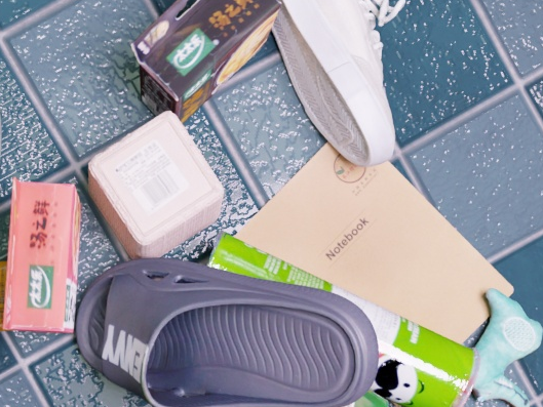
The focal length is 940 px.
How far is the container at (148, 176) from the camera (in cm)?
75.3
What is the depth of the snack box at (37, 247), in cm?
74.0
